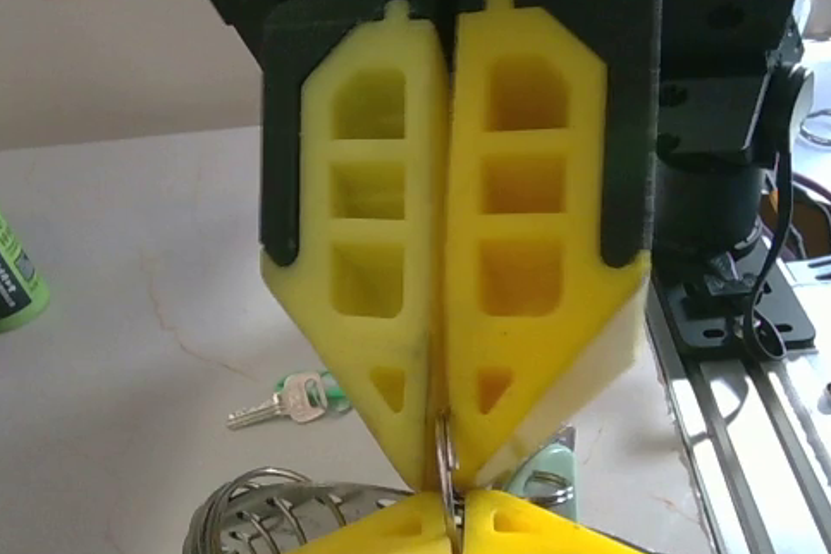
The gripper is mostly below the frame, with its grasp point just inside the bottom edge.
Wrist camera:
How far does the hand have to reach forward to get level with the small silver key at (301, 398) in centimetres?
21.8
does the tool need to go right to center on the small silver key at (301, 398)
no
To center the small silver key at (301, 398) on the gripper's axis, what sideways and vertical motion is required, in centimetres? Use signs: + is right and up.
-8.0, -13.6
